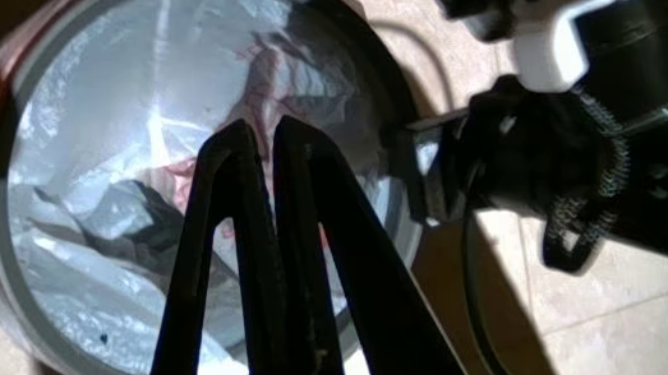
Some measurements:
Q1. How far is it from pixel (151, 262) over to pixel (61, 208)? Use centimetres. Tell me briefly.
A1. A string stretched from pixel (151, 262) to pixel (61, 208) would measure 6.9 centimetres.

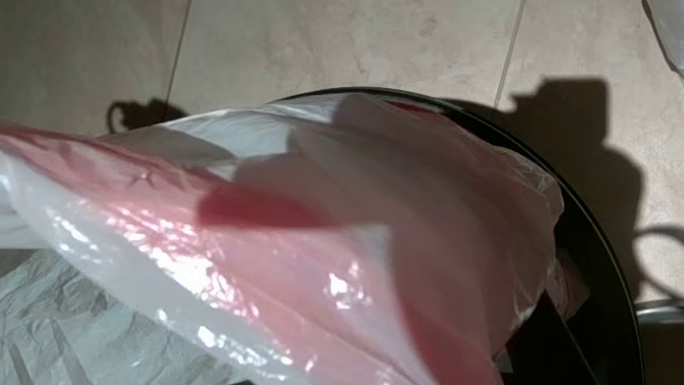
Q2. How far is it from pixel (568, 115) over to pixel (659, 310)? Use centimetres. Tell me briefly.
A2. A string stretched from pixel (568, 115) to pixel (659, 310) would measure 16.7 centimetres.

